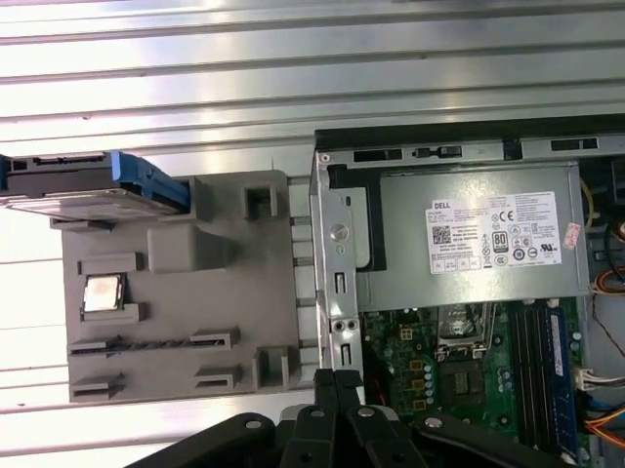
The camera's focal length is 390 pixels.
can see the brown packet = no
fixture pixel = (196, 293)
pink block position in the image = no pink block in view
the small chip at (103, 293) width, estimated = 4cm
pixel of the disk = (89, 186)
